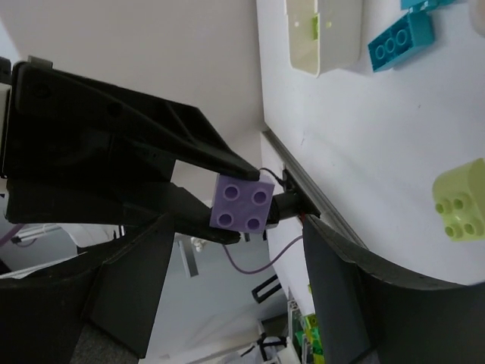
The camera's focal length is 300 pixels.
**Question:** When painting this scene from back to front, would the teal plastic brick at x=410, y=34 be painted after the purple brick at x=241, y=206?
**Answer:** no

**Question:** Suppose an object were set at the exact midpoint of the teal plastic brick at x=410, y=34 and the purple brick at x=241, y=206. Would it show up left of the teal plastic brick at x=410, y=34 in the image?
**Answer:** yes

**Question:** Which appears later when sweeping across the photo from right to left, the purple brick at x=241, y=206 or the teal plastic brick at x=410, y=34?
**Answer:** the purple brick

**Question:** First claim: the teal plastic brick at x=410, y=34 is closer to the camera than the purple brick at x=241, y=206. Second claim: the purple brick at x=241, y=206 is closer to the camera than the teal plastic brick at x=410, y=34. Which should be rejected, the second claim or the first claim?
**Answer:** the first claim

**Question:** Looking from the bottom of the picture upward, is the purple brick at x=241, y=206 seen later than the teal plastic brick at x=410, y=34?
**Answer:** no

